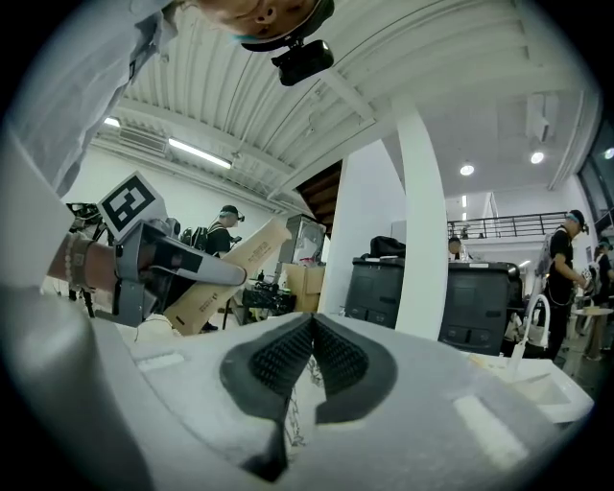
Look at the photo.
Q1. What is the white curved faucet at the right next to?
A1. The faucet is next to a white sink basin.

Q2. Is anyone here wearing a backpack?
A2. Yes, a person in dark clothes toward the left in the background has a backpack on.

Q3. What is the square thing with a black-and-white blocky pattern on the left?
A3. It is a printed square marker, like the ones cameras use for tracking.

Q4. the depth at the white ribbed ceiling @ x=241, y=116?
A4. 1.58 m

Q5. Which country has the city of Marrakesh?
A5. Marrakesh is in Morocco.

